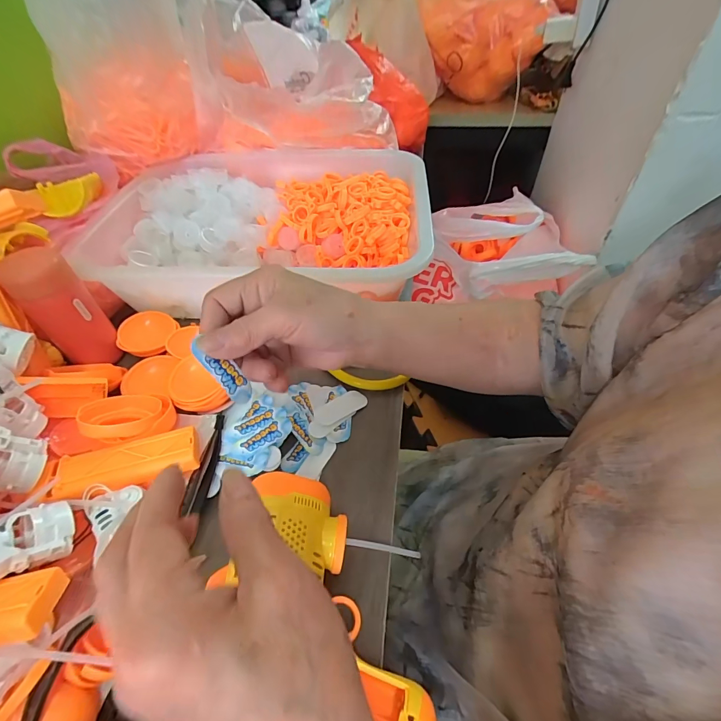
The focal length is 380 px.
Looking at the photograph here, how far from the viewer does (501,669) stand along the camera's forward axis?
8.64 inches

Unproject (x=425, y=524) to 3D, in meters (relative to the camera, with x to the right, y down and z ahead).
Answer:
(0.067, 0.170, 0.394)

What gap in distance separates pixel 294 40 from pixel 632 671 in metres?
0.79

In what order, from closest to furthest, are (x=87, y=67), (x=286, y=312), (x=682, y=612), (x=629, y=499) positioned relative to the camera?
1. (x=682, y=612)
2. (x=629, y=499)
3. (x=286, y=312)
4. (x=87, y=67)

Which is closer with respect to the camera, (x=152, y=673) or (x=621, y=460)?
(x=152, y=673)

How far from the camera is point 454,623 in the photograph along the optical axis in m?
0.27

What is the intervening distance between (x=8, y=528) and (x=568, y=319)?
0.40m

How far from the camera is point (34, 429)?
0.926 feet

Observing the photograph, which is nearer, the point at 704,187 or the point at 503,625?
the point at 503,625

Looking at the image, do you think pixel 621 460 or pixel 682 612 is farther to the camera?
pixel 621 460

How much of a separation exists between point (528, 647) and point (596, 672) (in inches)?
2.48

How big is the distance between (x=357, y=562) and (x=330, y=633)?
147 millimetres

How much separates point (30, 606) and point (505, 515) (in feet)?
0.99

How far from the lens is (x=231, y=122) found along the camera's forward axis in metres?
0.52

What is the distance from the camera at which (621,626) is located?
0.15 meters

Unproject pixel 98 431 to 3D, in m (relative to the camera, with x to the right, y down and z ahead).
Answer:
(-0.196, 0.053, 0.284)

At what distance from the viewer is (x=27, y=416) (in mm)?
281

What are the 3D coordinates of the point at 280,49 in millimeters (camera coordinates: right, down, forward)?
(-128, -500, 611)

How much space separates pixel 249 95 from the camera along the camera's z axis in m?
0.47

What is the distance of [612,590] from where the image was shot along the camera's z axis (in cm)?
15.8

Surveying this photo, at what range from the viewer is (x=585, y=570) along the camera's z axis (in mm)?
174

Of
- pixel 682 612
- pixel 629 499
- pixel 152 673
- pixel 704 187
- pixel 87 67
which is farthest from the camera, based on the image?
pixel 704 187

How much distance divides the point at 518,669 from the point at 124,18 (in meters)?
0.64
